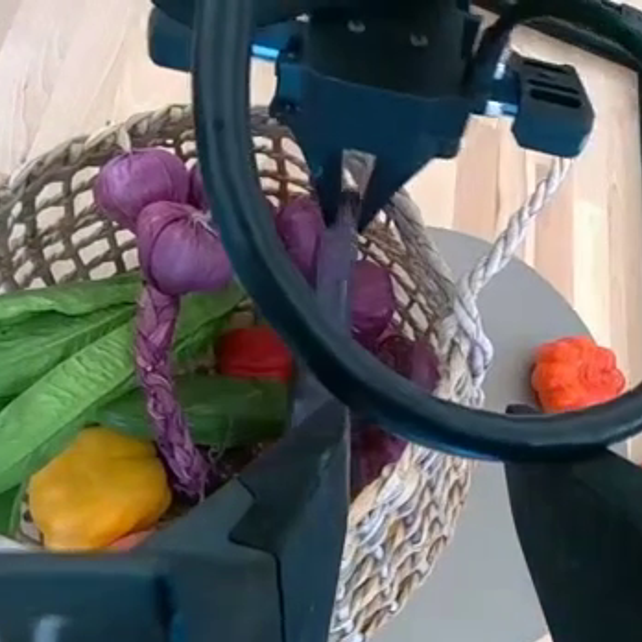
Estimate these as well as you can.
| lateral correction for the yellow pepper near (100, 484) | left by 6.5 in |
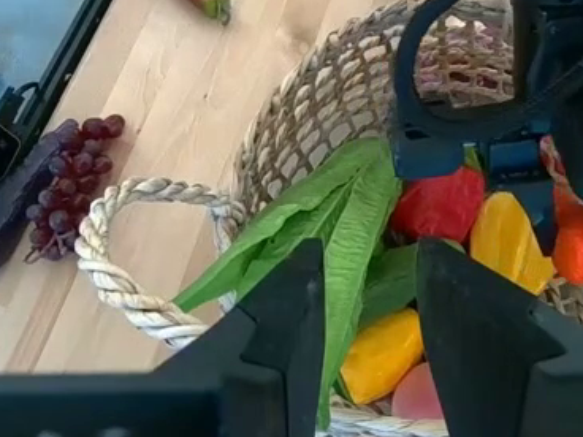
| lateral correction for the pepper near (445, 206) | right by 3.5 in |
